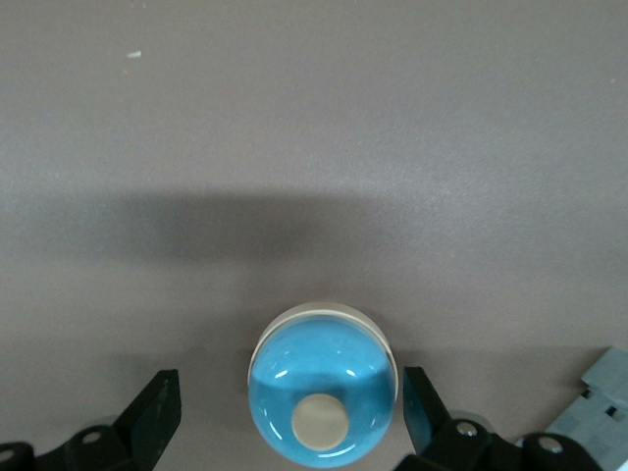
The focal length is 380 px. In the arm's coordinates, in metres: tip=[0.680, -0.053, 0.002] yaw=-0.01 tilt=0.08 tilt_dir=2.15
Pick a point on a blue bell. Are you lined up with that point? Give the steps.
Blue bell: pixel (324, 396)
Spot straight below the gripper: (291, 375)
Gap right in the picture ≈ 0.015 m
Gap up in the picture ≈ 0.006 m (measured parallel to the ground, though from here the point appears below the landing spot)
Picture right, in the arm's axes = (cos(yaw), sin(yaw)) = (cos(-0.01), sin(-0.01)) = (1.000, -0.010)
Picture up, in the arm's axes = (-sin(yaw), cos(yaw)) = (0.010, 1.000)
Move = gap right * picture right + gap up * picture up = 0.015 * (1.000, -0.010) + 0.006 * (0.010, 1.000) = (0.015, 0.006) m
Goal = tip + move = (0.680, -0.053) + (0.015, 0.006) = (0.695, -0.047) m
Length of the move = sqrt(0.015^2 + 0.006^2) = 0.016 m
Lined up (within 0.02 m)? 0.016 < 0.02, so yes
